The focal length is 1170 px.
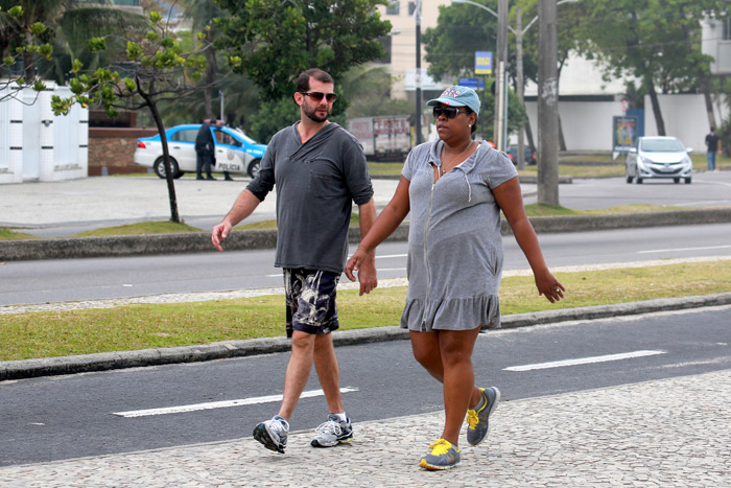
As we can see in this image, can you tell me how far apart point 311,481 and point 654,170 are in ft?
105

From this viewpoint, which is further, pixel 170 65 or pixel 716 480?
pixel 170 65

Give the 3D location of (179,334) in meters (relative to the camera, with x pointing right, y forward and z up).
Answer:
(-1.38, 8.66, -0.67)

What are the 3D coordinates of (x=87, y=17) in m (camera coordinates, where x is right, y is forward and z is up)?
(-7.50, 31.59, 6.11)

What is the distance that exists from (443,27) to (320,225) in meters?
71.7

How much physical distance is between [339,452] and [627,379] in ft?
8.99

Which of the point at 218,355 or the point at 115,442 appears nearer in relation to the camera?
the point at 115,442

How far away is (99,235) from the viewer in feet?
55.1

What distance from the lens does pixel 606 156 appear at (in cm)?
6588

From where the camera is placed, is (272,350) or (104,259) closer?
(272,350)

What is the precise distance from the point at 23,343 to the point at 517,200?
13.8ft

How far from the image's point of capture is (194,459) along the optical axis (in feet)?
17.5

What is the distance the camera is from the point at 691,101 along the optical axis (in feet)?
219

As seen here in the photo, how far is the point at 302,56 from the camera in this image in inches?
776

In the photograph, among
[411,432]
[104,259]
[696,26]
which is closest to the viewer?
[411,432]

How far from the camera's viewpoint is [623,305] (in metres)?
10.8

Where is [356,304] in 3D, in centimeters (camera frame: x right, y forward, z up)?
(-8, 1066, -55)

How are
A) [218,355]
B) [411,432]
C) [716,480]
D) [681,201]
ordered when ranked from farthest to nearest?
[681,201] → [218,355] → [411,432] → [716,480]

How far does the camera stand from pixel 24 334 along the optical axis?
8430mm

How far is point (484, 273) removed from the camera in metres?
5.30

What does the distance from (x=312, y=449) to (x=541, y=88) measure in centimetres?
1700

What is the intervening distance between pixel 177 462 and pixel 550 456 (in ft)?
5.63

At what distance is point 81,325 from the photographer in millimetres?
8875
